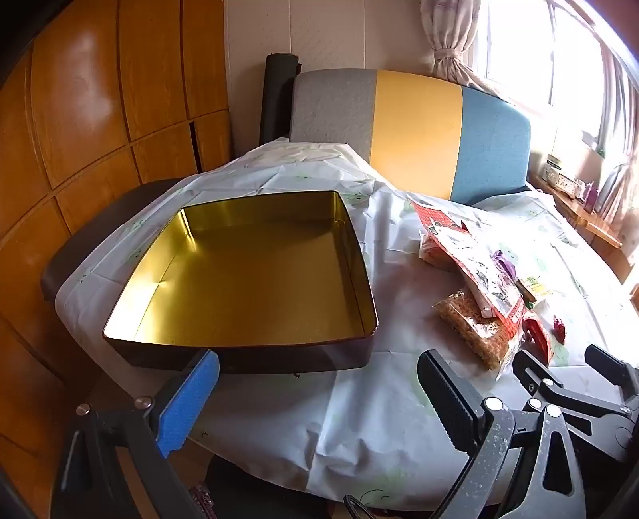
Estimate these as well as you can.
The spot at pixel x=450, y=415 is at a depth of 0.072 meters.
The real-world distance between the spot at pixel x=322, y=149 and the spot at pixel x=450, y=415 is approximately 0.891 meters.
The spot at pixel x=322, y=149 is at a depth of 0.796 meters.
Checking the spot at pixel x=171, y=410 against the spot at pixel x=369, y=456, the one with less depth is the spot at pixel x=171, y=410.
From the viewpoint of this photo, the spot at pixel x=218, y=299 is 0.281 meters away.
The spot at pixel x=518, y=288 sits 0.271 meters from the camera.
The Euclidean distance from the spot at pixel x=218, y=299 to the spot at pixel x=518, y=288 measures 0.414 meters.
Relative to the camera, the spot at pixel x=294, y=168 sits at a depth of 0.589 meters.
